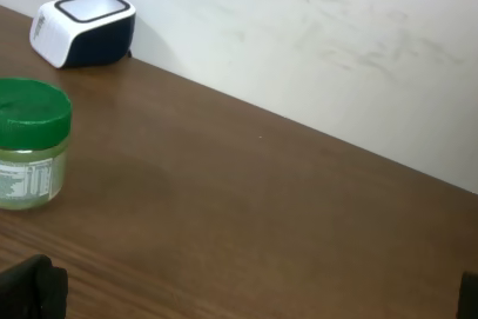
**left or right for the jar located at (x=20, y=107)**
Left

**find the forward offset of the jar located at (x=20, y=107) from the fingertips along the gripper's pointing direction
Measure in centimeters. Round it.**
About 18cm

